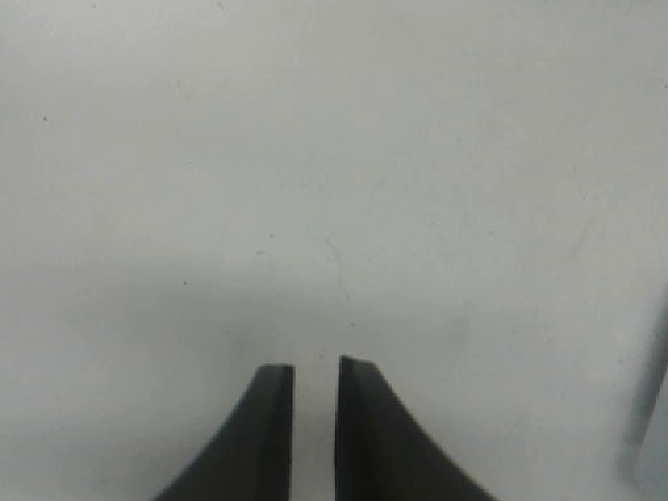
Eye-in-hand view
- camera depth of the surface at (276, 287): 25.8 centimetres
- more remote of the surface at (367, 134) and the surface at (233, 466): The surface at (367, 134)
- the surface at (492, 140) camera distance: 26.8 centimetres
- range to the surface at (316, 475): 27.7 centimetres
